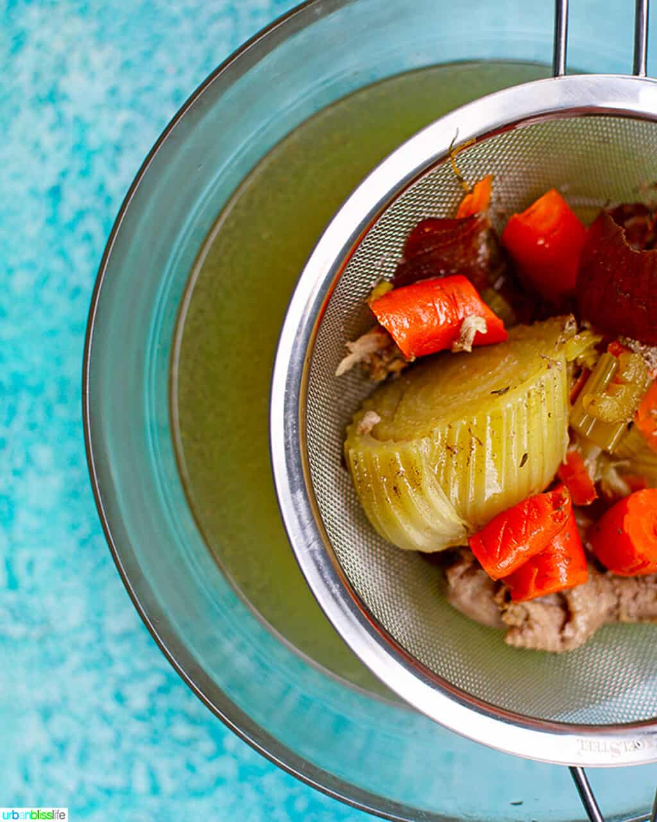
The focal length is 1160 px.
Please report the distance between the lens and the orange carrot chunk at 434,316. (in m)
0.318m
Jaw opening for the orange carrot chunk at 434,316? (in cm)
2.0cm
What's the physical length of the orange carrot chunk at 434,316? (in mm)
34mm
